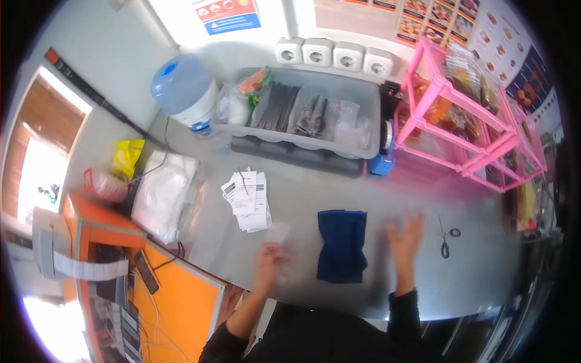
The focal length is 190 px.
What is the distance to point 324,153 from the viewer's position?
0.58 m

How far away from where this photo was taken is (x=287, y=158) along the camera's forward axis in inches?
26.17

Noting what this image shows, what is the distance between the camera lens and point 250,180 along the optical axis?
53.2 centimetres

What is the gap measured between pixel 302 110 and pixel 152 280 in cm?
79.3

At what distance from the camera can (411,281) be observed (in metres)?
0.32

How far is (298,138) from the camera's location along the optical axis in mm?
521

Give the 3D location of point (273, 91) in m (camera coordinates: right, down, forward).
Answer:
(-0.040, -0.326, 0.597)

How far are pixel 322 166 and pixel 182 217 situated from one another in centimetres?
51.0

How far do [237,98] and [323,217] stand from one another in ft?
1.49

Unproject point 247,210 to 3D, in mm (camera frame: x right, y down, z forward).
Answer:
(-100, 71, 501)

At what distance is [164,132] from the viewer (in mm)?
717

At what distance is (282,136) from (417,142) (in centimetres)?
46.5

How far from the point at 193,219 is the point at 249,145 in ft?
1.09

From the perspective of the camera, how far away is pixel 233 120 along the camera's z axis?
1.878 feet

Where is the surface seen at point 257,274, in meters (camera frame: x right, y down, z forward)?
(-0.057, 0.190, 0.360)

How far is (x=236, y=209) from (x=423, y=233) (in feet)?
1.69

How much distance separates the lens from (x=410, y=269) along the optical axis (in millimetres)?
326

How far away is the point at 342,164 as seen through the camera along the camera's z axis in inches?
23.18
